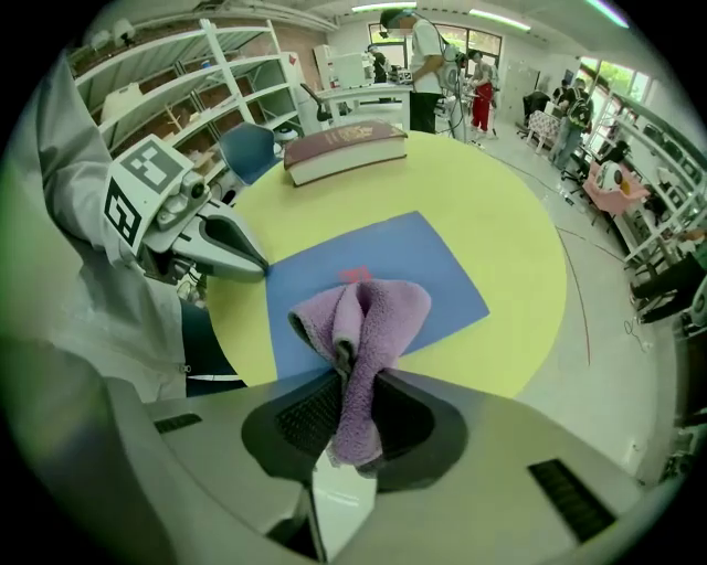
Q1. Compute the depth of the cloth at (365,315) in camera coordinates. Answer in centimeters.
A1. ~11.3 centimeters

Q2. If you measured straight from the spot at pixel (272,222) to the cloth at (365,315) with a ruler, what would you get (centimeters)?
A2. ~23.4 centimeters

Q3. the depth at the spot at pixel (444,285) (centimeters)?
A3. ~16.1 centimeters

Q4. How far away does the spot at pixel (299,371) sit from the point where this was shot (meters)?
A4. ~0.147 meters

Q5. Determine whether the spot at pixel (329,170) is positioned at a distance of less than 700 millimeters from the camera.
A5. Yep

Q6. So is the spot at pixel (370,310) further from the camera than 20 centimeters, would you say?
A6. Nope

